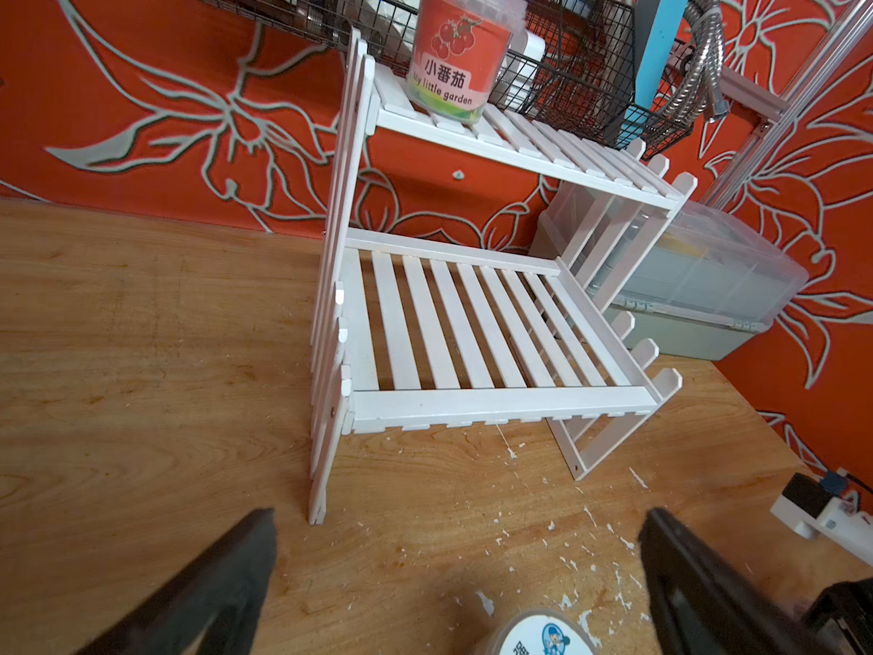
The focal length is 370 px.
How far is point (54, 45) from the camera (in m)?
0.387
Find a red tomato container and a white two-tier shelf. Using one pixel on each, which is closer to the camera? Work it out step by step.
Red tomato container: at (456, 57), depth: about 21.8 cm
White two-tier shelf: at (491, 403), depth: about 26.5 cm
Compare the depths: 21.8 < 26.5
Closer: red tomato container
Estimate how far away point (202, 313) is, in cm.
41.0
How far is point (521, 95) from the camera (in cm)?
40.6
